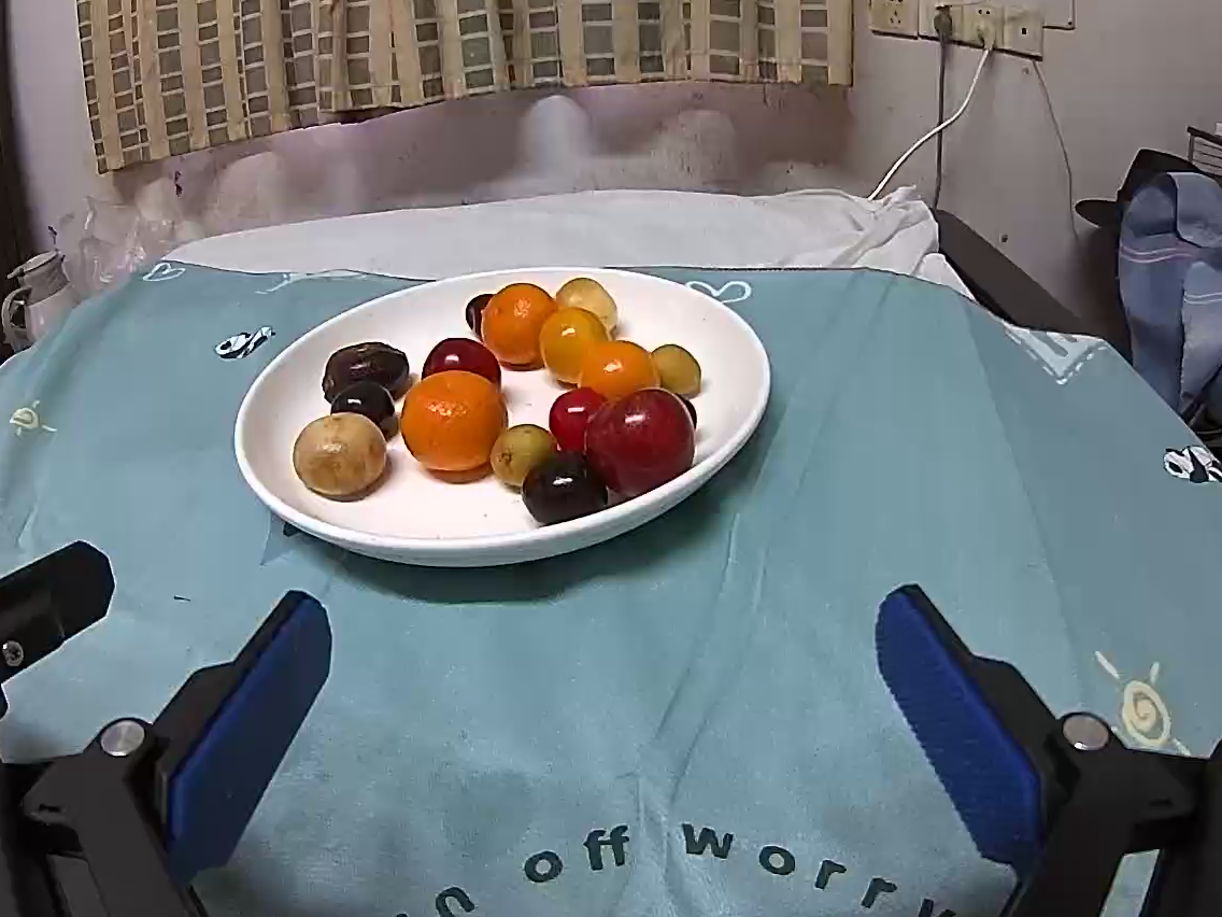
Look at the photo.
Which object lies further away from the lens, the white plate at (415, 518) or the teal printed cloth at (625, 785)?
The white plate
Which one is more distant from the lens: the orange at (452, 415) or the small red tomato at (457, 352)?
The small red tomato
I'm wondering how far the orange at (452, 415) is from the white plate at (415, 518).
4.5 cm
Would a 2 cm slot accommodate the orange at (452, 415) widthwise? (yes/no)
No
